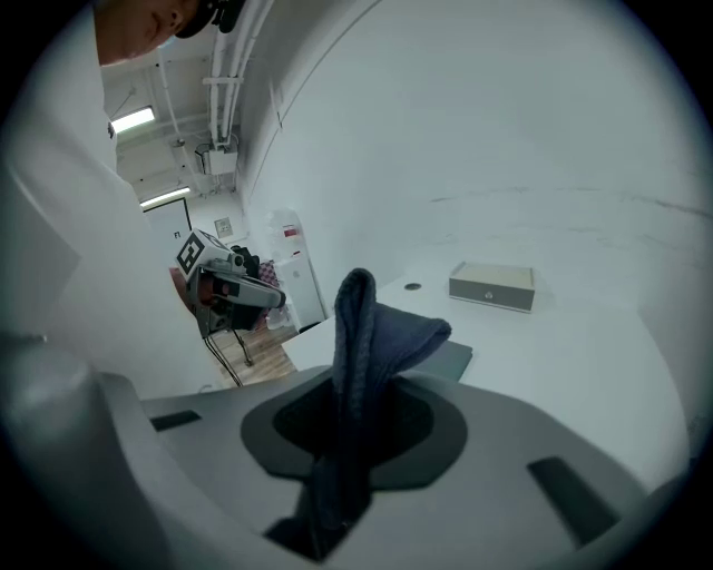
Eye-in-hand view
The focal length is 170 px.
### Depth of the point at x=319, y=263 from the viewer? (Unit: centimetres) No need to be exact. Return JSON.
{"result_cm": 142}

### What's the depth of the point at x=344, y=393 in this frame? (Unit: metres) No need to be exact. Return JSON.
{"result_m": 0.08}

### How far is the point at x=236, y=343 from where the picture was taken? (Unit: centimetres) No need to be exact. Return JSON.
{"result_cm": 170}

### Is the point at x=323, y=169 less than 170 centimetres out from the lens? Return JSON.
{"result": true}

